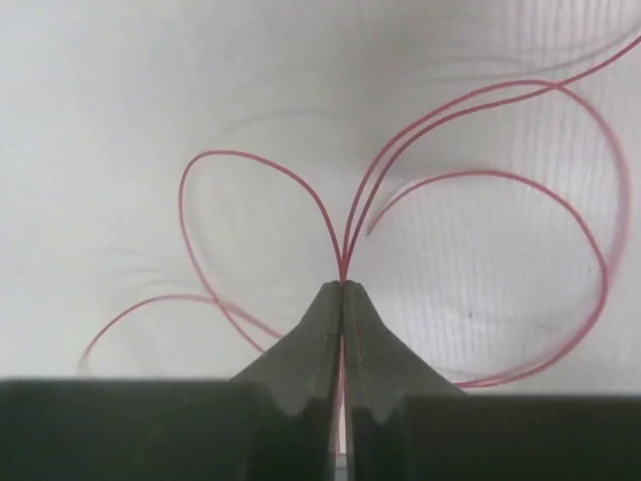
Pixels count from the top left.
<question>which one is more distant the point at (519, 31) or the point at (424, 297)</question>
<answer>the point at (424, 297)</answer>
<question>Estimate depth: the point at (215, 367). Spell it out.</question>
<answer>twenty-six centimetres</answer>
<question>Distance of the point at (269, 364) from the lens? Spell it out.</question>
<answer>nine centimetres</answer>
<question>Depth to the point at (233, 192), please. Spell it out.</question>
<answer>twenty-one centimetres</answer>
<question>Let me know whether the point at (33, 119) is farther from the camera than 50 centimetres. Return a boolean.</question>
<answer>false</answer>
